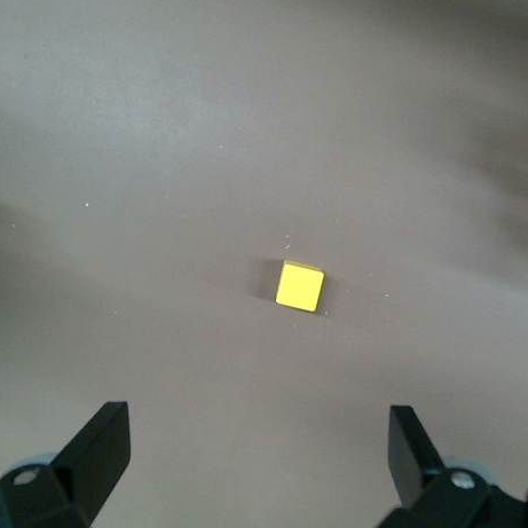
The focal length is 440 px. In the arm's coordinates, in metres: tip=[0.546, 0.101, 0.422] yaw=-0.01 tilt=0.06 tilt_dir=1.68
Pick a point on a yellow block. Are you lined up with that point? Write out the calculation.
Yellow block: at (301, 281)
Where the gripper would land: (283, 285)
Offset right in the image ≈ 0.022 m
Offset up in the image ≈ 0.004 m
Image right, in the arm's axes = (cos(yaw), sin(yaw)) = (cos(-0.01), sin(-0.01)) = (1.000, -0.010)
Image up, in the arm's axes = (-sin(yaw), cos(yaw)) = (0.010, 1.000)
Move = offset right · image right + offset up · image up = 0.022 · (1.000, -0.010) + 0.004 · (0.010, 1.000) = (0.022, 0.004) m
Target = tip + move = (0.546, 0.101) + (0.022, 0.004) = (0.568, 0.105) m
Distance to move = √(0.022² + 0.004²) = 0.022 m
Lined up (within 0.02 m)? 0.022 ≥ 0.02, so no
